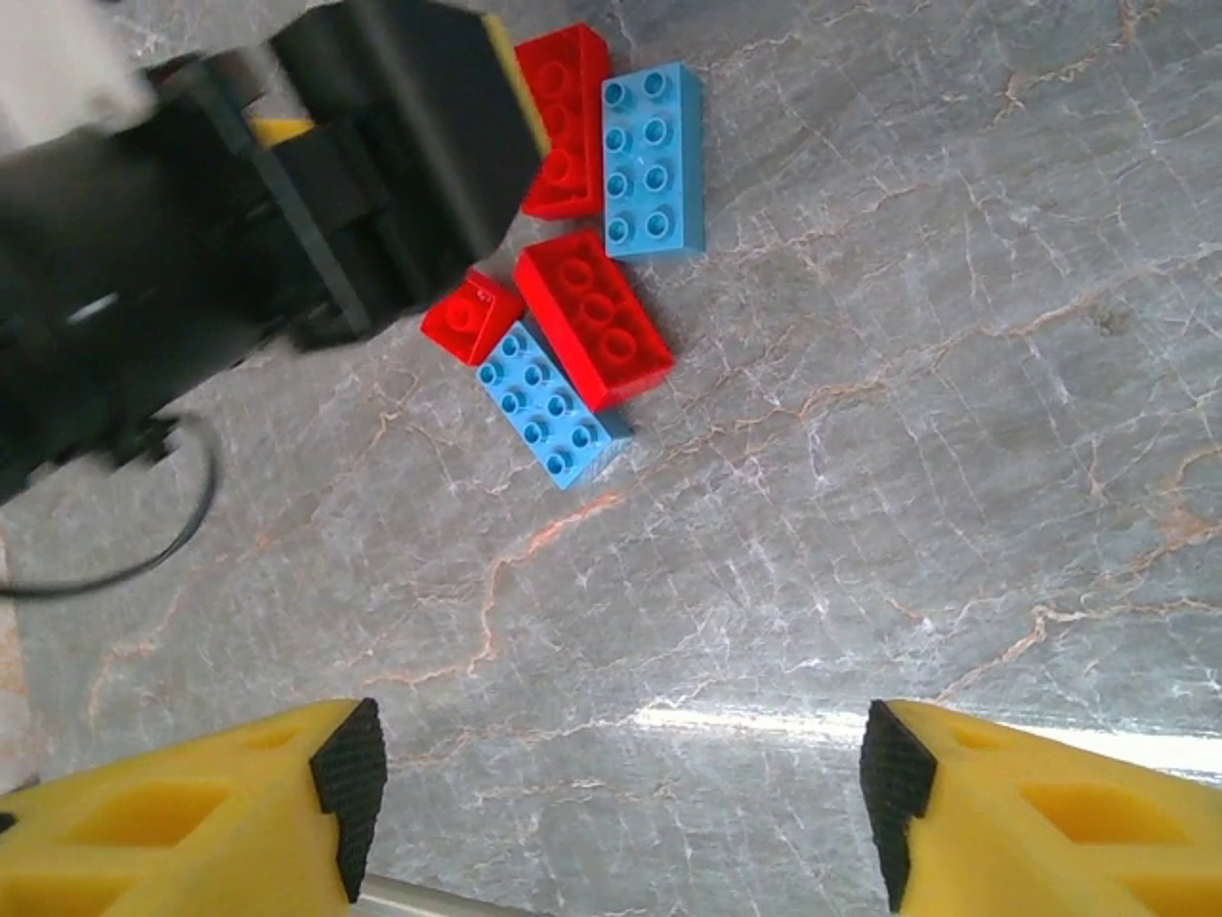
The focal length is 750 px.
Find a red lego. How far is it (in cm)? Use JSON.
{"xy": [587, 310], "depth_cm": 27.9}
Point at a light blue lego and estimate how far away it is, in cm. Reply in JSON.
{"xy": [652, 106], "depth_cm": 26.3}
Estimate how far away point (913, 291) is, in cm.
24.3
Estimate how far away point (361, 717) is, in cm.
8.7
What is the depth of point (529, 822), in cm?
34.4
